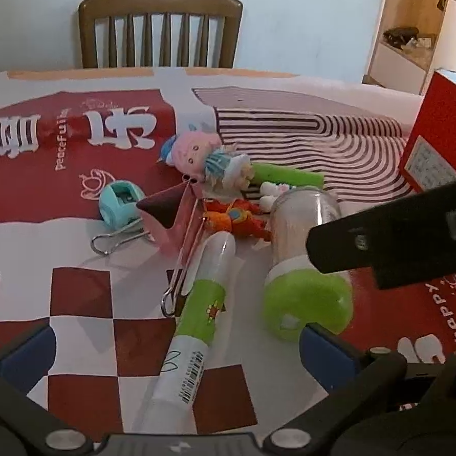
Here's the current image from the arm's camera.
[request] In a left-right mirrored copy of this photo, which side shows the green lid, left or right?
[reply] left
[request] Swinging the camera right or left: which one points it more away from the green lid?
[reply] left
